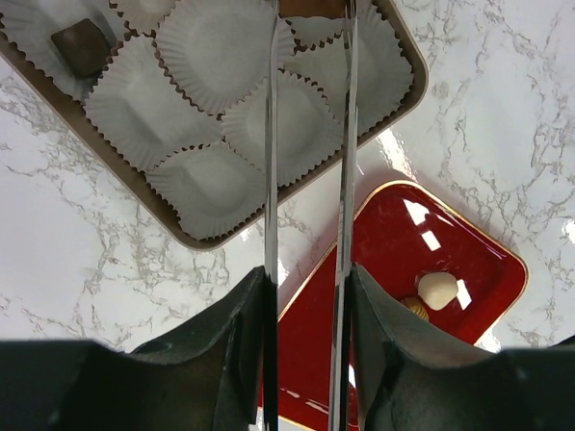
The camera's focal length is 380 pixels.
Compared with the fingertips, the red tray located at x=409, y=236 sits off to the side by 82 millimetres right.
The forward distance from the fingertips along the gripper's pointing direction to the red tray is 110 millimetres.
